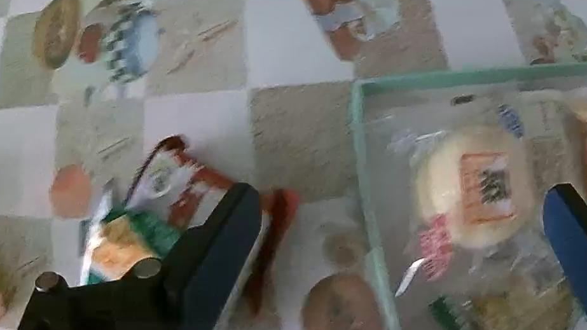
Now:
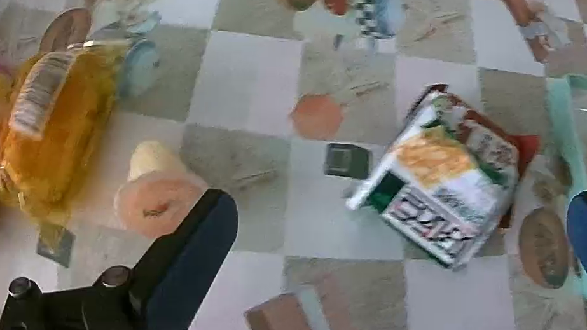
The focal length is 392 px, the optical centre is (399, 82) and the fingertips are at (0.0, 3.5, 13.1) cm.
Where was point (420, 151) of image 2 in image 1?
[104, 251]
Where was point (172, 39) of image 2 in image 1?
out of view
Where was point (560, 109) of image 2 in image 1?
[357, 134]
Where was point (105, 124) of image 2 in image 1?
out of view
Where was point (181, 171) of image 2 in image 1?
out of view
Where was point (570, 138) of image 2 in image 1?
[361, 179]
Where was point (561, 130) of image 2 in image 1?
[358, 165]
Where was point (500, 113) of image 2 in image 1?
[277, 149]
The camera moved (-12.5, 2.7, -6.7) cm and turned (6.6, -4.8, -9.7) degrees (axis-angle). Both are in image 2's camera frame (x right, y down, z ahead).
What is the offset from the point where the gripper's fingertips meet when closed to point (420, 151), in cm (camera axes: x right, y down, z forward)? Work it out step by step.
Same point in image 1: (104, 251)
Lens distortion: too large to triangulate
Depth by eye ≈ 17.8 cm
Right of the camera = (x − centre x) × depth / focal length = (420 − 399) × 17.8 / 392 = 1.0 cm
Down from the camera = (y − centre y) × depth / focal length = (151 − 82) × 17.8 / 392 = 3.1 cm
Offset = (right, down, depth) − fingertips = (1.0, 3.1, 17.8) − (0.0, 3.5, 13.1) = (1.0, -0.4, 4.7) cm
Between the fingers? no
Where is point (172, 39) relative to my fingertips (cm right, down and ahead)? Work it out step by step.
Same point in image 1: out of view, so can't triangulate
Depth by eye ≈ 21.8 cm
Right of the camera ≈ -14.4 cm
Down from the camera ≈ -2.7 cm
Offset = (right, down, depth) − fingertips = (-14.4, -2.7, 21.8) − (0.0, 3.5, 13.1) = (-14.4, -6.2, 8.7) cm
Between the fingers? no
